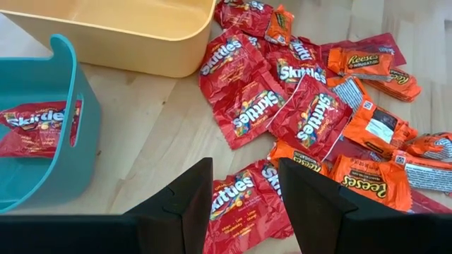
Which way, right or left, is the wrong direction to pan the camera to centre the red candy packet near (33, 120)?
Right
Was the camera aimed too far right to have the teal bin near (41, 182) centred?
Yes
